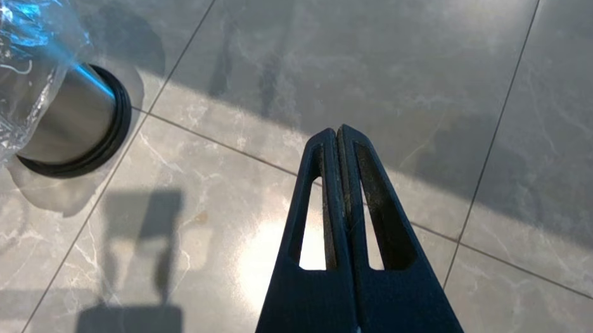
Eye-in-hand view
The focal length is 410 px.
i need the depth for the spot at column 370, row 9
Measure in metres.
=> 0.762 metres
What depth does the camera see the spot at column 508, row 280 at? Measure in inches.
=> 24.2 inches
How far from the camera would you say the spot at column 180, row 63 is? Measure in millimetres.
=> 763 millimetres
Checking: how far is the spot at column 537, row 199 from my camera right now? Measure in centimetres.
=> 64.2 centimetres
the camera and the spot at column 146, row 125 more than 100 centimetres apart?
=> No
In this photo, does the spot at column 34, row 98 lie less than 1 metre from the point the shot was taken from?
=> Yes
